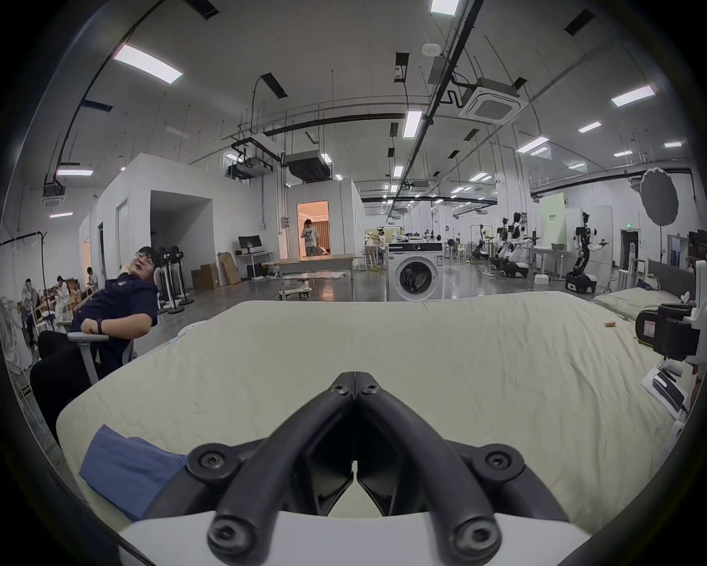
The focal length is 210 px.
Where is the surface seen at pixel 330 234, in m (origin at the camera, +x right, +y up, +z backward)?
(-0.804, 1.712, -7.085)

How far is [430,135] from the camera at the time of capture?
6.630 m

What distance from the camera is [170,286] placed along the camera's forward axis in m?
2.898

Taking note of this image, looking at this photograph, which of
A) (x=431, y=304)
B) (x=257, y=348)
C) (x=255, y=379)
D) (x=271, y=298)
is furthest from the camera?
(x=271, y=298)

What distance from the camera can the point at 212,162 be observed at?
6411 millimetres

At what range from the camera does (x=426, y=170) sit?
8.120 m

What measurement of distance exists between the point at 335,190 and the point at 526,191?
679.0 centimetres

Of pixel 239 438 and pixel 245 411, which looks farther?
pixel 245 411

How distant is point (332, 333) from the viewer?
0.694 meters

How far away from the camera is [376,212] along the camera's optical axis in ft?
27.334

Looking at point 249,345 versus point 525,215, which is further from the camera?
point 525,215

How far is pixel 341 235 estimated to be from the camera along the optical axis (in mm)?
7036

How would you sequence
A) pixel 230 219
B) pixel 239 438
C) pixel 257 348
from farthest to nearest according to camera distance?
pixel 230 219, pixel 257 348, pixel 239 438

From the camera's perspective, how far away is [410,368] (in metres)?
0.468

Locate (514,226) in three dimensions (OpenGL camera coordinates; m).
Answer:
(3.850, 1.369, -3.925)

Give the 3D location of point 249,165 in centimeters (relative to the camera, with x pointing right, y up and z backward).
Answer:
(-301.3, 339.8, -491.5)

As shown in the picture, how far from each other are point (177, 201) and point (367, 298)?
5.128 meters

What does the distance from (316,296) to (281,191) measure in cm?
480.9

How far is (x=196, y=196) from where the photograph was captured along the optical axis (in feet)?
12.677

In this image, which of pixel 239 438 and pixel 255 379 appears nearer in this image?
pixel 239 438

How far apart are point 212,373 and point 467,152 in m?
10.941

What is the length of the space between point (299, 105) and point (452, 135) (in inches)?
230.75

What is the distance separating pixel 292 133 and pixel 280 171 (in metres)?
1.517
